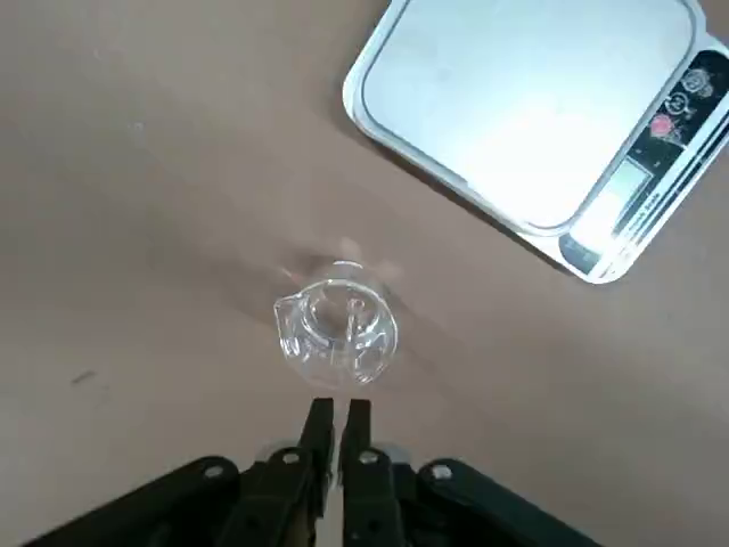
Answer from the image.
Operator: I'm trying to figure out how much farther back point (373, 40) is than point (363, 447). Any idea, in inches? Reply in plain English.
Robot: It's 4.6 in farther away.
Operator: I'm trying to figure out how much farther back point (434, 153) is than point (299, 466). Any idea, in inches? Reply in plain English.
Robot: It's 5.3 in farther away.
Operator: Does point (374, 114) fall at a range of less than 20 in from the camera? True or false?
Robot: true
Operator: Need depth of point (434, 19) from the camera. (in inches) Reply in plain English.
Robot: Around 8.9 in.
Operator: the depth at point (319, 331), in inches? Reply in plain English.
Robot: 10.0 in from the camera.
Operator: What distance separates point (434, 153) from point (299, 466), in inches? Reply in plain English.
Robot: Roughly 7.2 in in a straight line.
